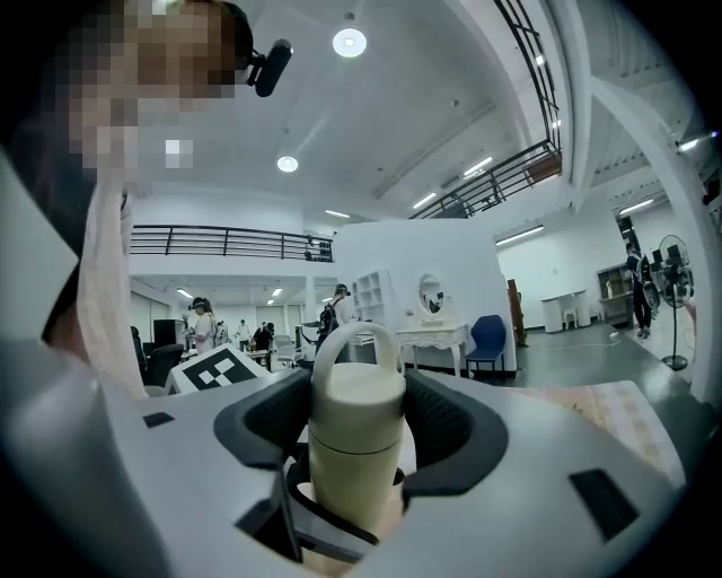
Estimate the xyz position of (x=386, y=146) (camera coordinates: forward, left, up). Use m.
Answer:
(4.375, -0.856, 4.317)

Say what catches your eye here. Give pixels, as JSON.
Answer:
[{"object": "lid", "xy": [358, 402]}]

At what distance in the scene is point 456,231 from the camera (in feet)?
7.284

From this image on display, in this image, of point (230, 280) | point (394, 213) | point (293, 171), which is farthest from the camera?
point (394, 213)

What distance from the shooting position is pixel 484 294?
1885 mm

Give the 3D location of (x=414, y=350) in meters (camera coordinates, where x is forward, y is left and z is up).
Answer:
(2.574, -0.900, -1.051)

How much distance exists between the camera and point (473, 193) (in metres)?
3.438

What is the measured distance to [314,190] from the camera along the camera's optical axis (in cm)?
572.0

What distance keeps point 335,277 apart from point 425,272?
3.021 m

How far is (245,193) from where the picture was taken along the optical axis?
4515 mm

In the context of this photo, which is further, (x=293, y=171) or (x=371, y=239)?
(x=293, y=171)

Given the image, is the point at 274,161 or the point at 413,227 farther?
the point at 274,161

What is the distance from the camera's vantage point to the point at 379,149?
4474mm

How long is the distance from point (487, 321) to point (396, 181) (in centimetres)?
587.7

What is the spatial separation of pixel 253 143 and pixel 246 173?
1125mm

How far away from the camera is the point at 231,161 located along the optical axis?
3.739 meters

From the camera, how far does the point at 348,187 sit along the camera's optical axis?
5.960 m

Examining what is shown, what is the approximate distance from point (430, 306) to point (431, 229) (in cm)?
122.5
